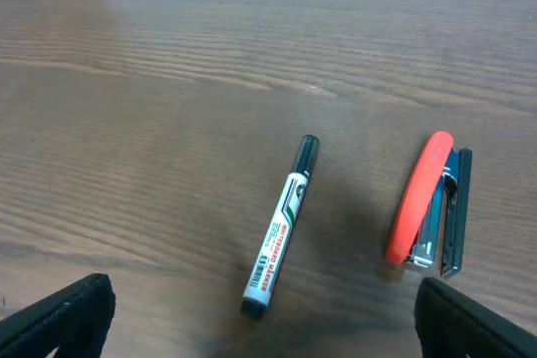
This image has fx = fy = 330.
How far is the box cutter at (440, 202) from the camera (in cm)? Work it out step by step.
True size ≈ 4.1 cm
Edges: (404, 193), (467, 210)
Size in pixels = √((467 − 404)² + (210 − 193)²) = 65 px
Depth = focal length × true size ÷ size in pixels = 330 × 4.1 ÷ 65 = 20.8 cm
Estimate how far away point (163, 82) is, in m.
0.32
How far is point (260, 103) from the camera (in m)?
0.29
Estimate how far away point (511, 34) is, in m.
0.32
